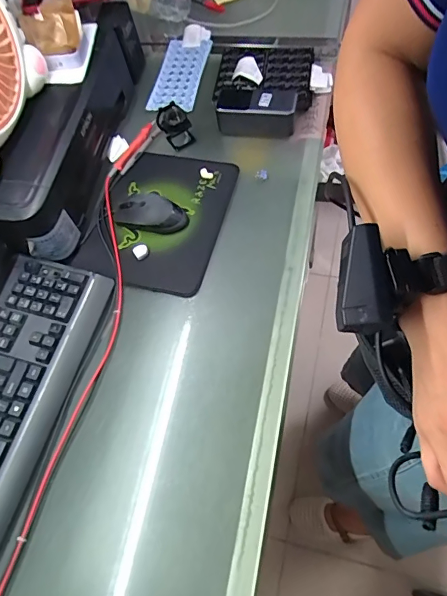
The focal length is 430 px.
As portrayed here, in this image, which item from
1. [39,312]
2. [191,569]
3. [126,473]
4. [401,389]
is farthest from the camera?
[39,312]

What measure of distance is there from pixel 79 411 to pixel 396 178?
1.483 ft

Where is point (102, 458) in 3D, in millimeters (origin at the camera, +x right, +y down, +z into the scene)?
(-149, 198, 525)

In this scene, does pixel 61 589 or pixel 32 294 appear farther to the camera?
pixel 32 294

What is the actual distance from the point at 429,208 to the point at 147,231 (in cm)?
44.4

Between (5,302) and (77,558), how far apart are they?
335 millimetres

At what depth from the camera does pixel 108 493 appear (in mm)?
509

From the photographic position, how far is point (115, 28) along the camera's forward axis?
0.738 meters

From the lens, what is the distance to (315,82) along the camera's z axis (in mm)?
750

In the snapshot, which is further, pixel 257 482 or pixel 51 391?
pixel 51 391

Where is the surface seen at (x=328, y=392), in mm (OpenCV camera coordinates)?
(300, 271, 1218)

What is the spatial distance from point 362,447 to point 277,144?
50.0 cm

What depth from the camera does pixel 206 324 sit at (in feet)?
1.904

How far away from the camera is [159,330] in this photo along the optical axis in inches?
23.33

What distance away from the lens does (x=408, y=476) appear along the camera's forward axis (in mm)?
494

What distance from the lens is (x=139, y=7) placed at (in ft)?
2.775

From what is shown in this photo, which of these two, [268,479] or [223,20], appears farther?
[223,20]

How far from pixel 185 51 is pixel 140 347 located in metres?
0.636

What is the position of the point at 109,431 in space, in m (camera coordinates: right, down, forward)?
(-0.144, 0.169, 0.539)

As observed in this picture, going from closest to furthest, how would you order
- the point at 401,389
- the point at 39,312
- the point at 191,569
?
the point at 401,389
the point at 191,569
the point at 39,312

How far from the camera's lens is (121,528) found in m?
0.494

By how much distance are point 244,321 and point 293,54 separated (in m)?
0.530

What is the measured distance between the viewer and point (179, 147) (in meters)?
0.736
